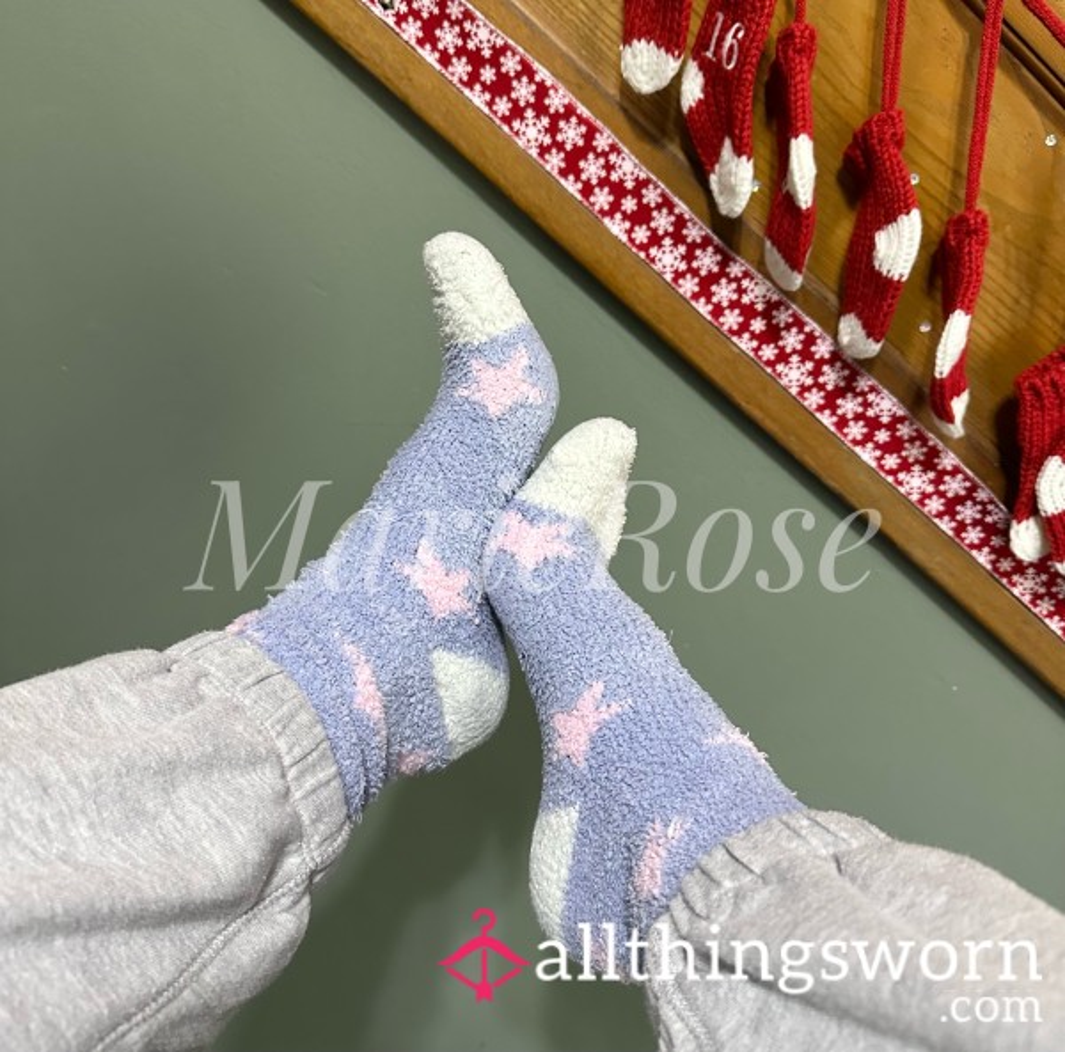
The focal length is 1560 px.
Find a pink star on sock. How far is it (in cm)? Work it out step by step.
Pixel: (501, 384)
Edges: (457, 392), (538, 387)
Size in the image = √((538 − 457)² + (392 − 387)²) = 81 px
True size ≈ 3.9 cm
Distance from the camera = focal length × true size ÷ size in the image = 1560 × 3.9 ÷ 81 = 75.1 cm
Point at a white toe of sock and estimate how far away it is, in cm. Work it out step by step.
Pixel: (588, 478)
Edges: (597, 419), (604, 556)
Size in the image = √((604 − 597)² + (556 − 419)²) = 137 px
True size ≈ 6.6 cm
Distance from the camera = focal length × true size ÷ size in the image = 1560 × 6.6 ÷ 137 = 75.2 cm
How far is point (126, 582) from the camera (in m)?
0.906
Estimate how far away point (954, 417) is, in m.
0.793
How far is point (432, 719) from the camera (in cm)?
71.9
